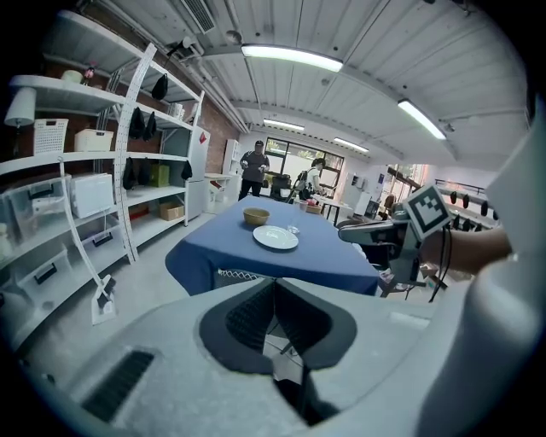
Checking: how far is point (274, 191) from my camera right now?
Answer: That's 382.2 cm.
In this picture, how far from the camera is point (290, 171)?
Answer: It's 528.9 cm away.
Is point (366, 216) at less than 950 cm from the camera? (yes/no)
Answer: yes
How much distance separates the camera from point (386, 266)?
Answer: I'd say 18.8 cm.
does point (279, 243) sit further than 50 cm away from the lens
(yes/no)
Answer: no
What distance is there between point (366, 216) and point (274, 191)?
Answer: approx 477.7 cm
